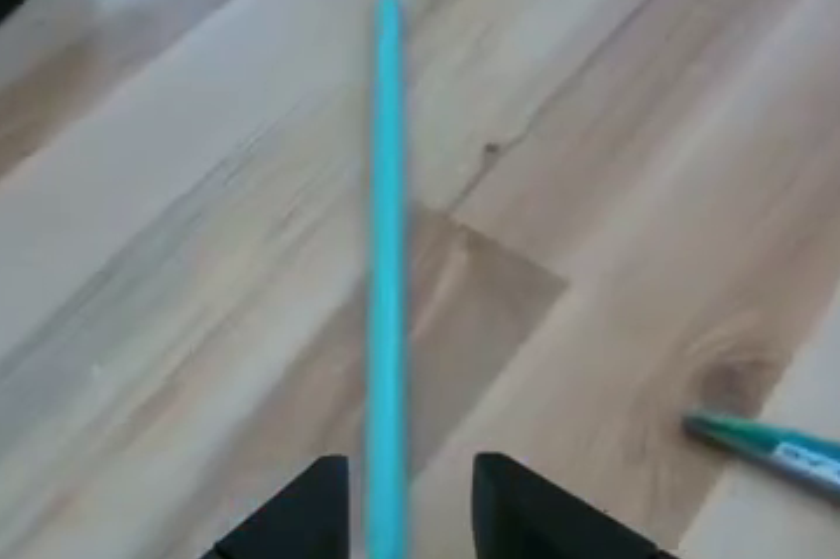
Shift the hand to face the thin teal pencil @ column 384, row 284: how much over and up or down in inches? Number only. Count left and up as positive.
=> +0.1, +0.6
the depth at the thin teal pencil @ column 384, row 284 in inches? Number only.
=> 6.4
